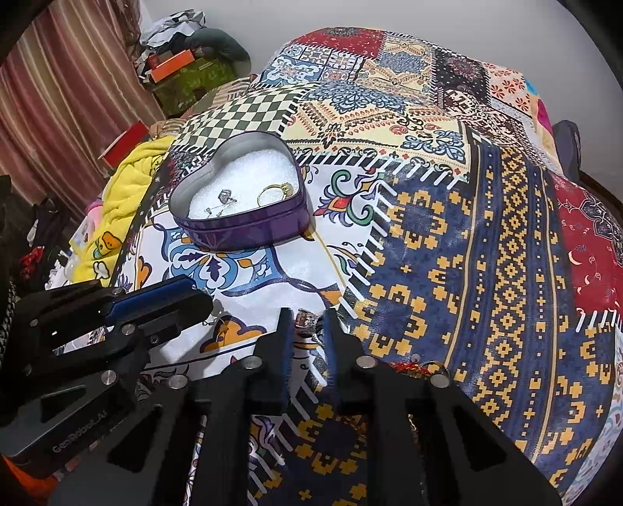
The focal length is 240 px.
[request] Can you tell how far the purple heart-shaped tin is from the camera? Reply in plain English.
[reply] Approximately 149 mm.
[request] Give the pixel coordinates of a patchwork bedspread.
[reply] (467, 234)
